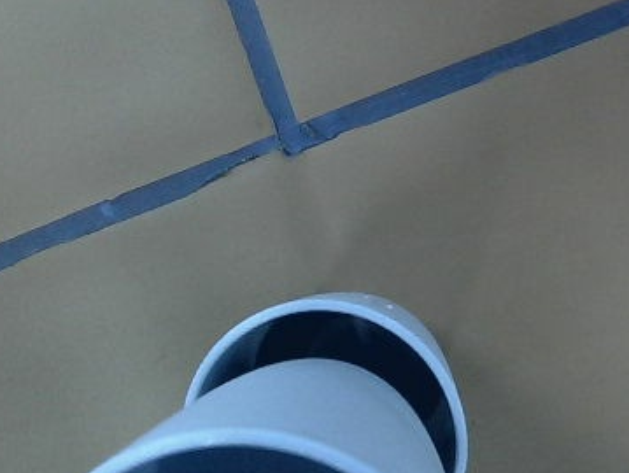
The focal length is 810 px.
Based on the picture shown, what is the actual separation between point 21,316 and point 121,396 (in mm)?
51

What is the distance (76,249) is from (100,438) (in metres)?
0.08

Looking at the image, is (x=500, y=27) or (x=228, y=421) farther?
(x=500, y=27)

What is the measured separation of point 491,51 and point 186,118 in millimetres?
119

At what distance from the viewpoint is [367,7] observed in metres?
0.31

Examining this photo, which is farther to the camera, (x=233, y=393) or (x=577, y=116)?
(x=577, y=116)

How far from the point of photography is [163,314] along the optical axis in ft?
1.08

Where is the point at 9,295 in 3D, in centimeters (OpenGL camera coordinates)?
(-12.1, -2.4, -33.9)

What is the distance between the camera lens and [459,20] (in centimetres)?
30.6

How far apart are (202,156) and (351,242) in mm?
66

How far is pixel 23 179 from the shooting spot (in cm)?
33.5

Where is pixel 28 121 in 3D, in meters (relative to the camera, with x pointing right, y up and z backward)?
(-0.110, 0.044, -0.334)

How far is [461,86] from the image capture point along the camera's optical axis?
1.006 ft

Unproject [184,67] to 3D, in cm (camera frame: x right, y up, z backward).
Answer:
(-4.9, 6.4, -32.3)

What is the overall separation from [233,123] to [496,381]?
0.467 ft

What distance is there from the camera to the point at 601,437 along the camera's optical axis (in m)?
0.30

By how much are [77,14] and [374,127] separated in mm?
121

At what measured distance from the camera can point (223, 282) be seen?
1.064ft

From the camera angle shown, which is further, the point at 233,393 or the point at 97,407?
the point at 97,407

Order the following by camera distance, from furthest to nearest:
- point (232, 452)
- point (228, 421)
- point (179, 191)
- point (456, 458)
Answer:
point (179, 191)
point (456, 458)
point (232, 452)
point (228, 421)

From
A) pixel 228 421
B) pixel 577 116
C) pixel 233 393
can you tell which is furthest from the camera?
pixel 577 116

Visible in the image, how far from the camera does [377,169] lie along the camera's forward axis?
313mm

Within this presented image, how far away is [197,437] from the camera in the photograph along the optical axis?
13.1cm
